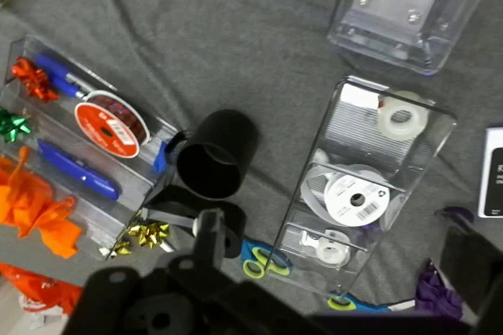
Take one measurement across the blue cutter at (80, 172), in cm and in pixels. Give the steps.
Physical size ≈ 13.6 cm
Edges: (38, 146), (118, 195)
Size in pixels = √((118 - 38)² + (195 - 146)²) = 94 px
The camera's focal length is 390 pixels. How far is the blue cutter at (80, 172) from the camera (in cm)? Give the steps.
Distance from the camera = focal length × physical size / size in pixels = 390 × 13.6 / 94 = 56.4 cm
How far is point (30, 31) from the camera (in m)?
0.523
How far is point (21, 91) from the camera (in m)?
0.557
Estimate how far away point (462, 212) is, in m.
0.496
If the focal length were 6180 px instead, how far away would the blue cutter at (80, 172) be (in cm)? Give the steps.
Distance from the camera = focal length × physical size / size in pixels = 6180 × 13.6 / 94 = 894.1 cm
